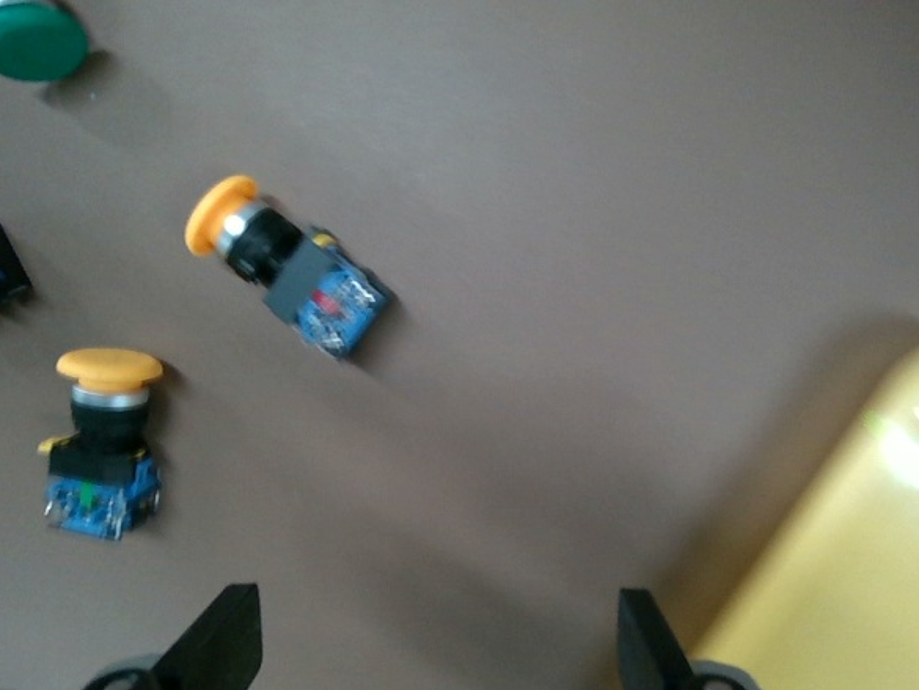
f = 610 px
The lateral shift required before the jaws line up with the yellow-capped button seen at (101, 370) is 14.6 cm to the left.
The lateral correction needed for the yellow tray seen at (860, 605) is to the right.
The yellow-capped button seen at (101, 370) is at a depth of 24.8 cm.
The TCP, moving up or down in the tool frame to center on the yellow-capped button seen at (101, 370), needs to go 5.3 cm up.
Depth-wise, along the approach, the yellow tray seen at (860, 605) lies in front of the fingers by 10.3 cm.
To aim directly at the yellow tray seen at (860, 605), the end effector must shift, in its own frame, down.
